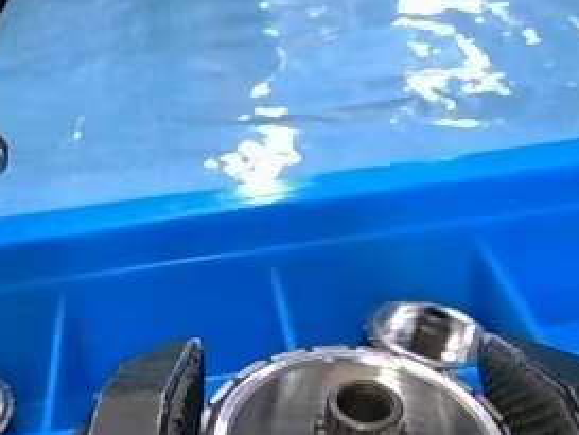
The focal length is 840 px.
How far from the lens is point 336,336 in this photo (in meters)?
0.217

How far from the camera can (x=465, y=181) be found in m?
0.207

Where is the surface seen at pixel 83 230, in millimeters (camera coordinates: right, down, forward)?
(-48, 3, 194)

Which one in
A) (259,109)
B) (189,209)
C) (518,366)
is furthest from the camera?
(259,109)

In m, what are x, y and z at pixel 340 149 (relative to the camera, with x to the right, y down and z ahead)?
(0.022, -0.028, 0.367)

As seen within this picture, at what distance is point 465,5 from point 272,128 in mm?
190

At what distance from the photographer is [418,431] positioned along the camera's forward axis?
8.6cm

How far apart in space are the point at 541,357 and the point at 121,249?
0.418 feet

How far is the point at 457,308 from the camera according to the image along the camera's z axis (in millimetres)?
219

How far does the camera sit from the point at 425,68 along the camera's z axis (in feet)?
1.436

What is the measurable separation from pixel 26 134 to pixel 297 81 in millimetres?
139

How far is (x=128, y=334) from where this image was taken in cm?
20.6

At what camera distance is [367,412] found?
0.081m

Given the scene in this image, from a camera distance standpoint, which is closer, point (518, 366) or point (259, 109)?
point (518, 366)

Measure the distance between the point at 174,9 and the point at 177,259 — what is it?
39.5cm

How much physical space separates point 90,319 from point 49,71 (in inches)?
12.28

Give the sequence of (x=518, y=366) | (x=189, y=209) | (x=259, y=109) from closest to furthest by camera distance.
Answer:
(x=518, y=366) → (x=189, y=209) → (x=259, y=109)

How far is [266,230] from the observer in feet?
0.663

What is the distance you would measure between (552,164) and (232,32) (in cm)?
32.9

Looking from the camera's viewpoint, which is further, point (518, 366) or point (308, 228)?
point (308, 228)

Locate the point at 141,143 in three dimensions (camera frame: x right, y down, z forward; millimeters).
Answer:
(-69, -33, 387)

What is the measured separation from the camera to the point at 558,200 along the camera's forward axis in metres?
0.214

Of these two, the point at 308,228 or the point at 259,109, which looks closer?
the point at 308,228
